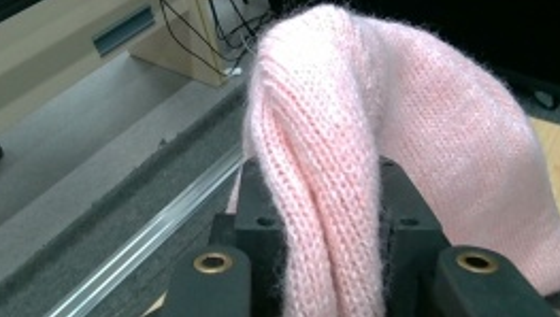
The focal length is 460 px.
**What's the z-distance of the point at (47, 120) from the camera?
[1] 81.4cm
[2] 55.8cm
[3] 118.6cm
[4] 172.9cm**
[4] 172.9cm

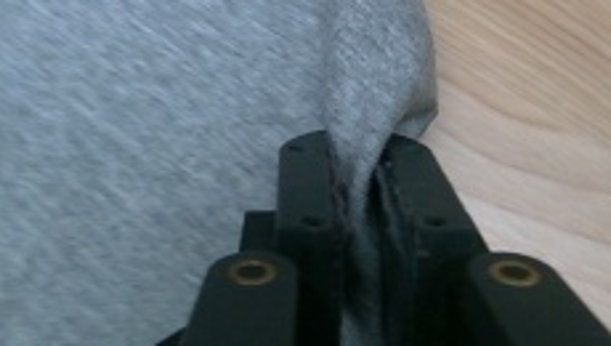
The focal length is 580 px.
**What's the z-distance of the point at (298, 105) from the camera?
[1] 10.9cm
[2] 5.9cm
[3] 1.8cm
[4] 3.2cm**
[1] 10.9cm

